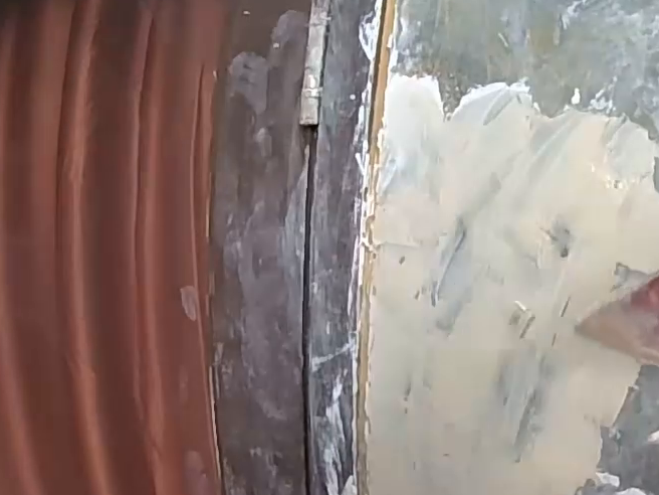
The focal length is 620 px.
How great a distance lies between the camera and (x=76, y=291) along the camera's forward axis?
705mm

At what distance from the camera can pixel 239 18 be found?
0.39m

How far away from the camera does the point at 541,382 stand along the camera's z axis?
1.074 ft

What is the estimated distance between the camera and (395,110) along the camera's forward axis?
1.139ft

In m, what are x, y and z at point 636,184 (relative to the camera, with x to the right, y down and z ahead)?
(0.159, -0.039, 0.299)

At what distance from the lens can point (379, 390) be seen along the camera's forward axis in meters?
0.36

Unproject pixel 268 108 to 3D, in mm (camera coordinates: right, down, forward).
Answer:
(-41, -88, 385)

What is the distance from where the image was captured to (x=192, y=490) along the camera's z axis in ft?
2.64

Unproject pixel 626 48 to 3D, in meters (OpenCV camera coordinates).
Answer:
(0.150, -0.115, 0.295)

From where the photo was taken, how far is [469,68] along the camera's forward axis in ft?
1.08

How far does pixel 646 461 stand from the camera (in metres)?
0.30

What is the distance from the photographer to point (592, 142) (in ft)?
1.01
